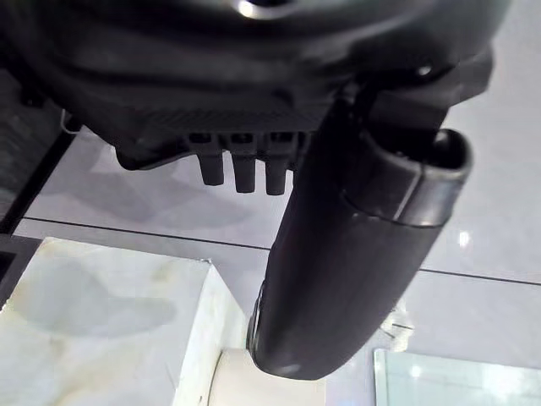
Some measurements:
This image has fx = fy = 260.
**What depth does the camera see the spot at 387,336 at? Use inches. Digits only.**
24.0

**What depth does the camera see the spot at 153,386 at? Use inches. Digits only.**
6.3

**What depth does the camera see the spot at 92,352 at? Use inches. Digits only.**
6.6

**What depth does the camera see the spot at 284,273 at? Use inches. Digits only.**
2.6

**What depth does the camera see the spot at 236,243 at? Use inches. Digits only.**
27.9

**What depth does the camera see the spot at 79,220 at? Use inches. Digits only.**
28.7

